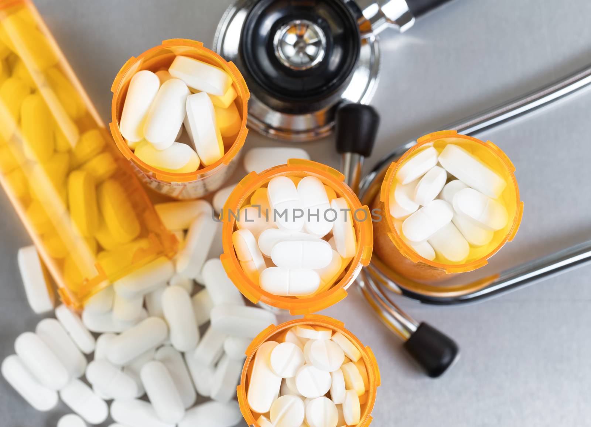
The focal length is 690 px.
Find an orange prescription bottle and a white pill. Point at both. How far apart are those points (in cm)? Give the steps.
Orange prescription bottle: pixel (230, 144), depth: about 18.4 cm
White pill: pixel (204, 128), depth: about 17.0 cm
Gap across the image: about 0.6 cm
Depth gap = 18.4 - 17.0 = 1.4 cm
Straight-line distance = sqrt(gap across the image^2 + depth gap^2) = sqrt(0.6^2 + 1.4^2) = 1.5 cm
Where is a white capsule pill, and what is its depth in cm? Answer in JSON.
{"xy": [263, 380], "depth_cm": 16.6}
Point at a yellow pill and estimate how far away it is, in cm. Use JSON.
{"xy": [37, 128], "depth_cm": 19.0}
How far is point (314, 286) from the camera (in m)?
0.165
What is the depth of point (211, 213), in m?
0.204
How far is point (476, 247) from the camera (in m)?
0.173
